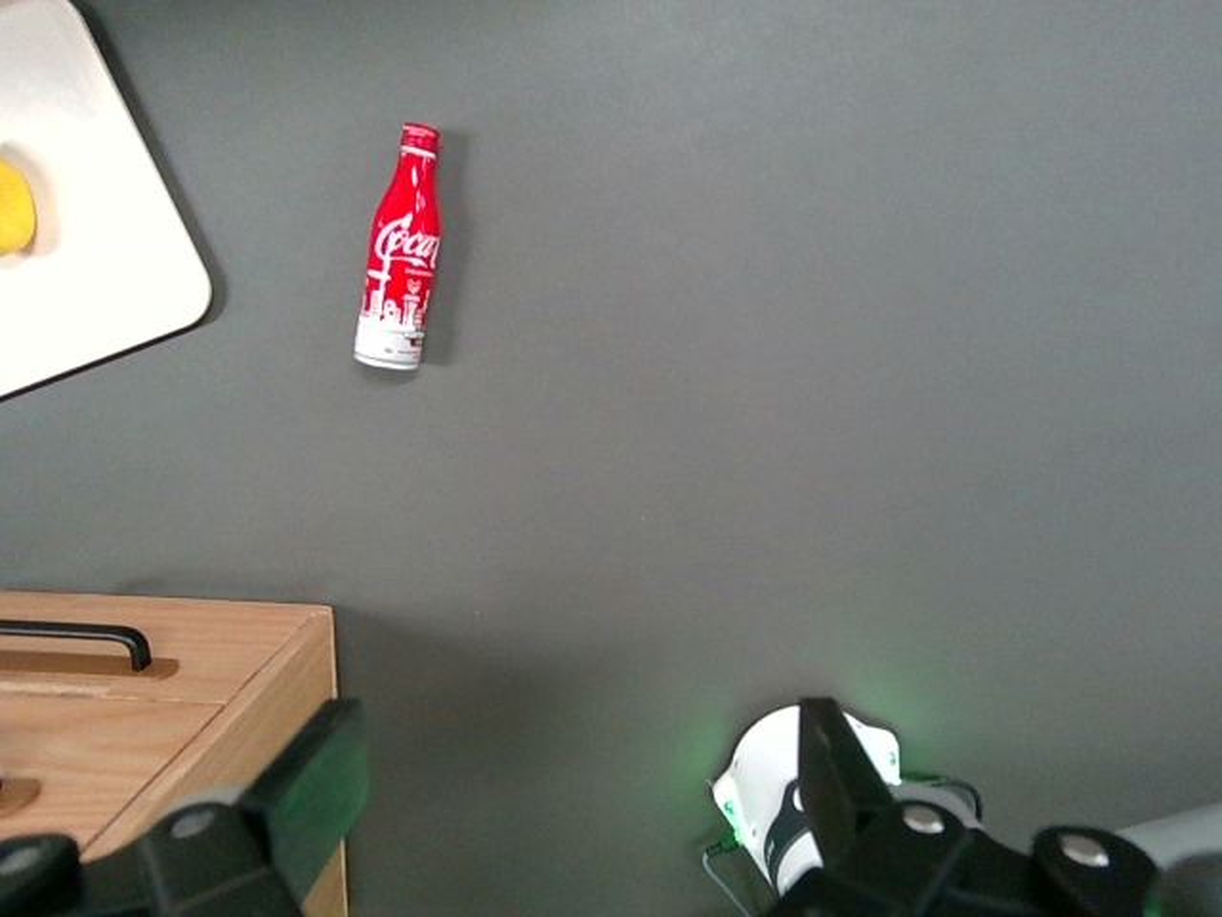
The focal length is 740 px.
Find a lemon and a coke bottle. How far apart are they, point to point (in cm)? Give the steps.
Lemon: pixel (20, 220), depth ≈ 56.2 cm
Coke bottle: pixel (405, 237), depth ≈ 56.2 cm
Offset across the image ≈ 29.9 cm
Depth offset = 56.2 - 56.2 = 0.0 cm
Total distance = √(offset across the image² + depth offset²) = √(29.9² + 0.0²) = 29.9 cm
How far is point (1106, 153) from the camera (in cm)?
58.8
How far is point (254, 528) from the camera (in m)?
0.652
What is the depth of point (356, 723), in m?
0.138
